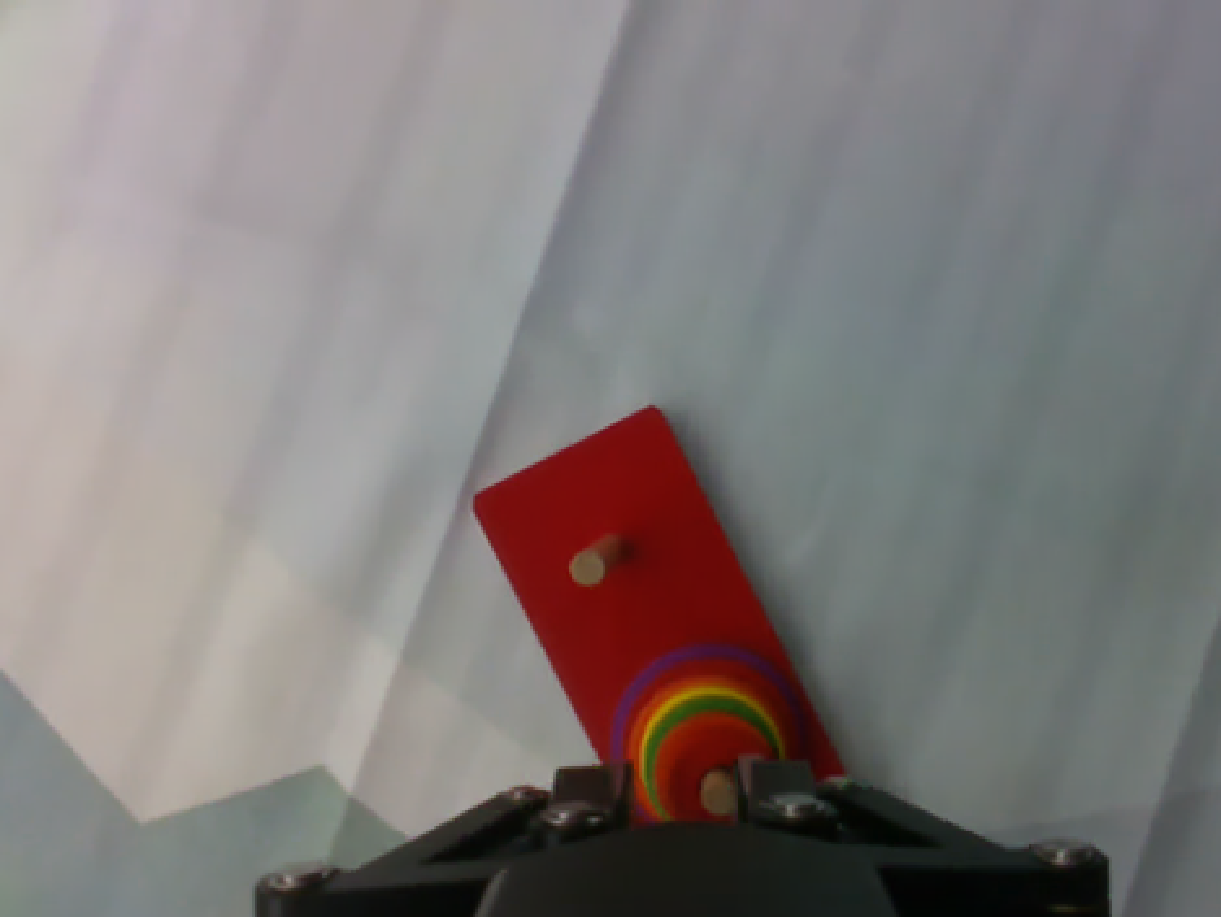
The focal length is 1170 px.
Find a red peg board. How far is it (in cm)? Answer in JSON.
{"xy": [611, 489], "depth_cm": 32.4}
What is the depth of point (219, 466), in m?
0.33
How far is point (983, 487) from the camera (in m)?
0.34
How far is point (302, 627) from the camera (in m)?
0.33
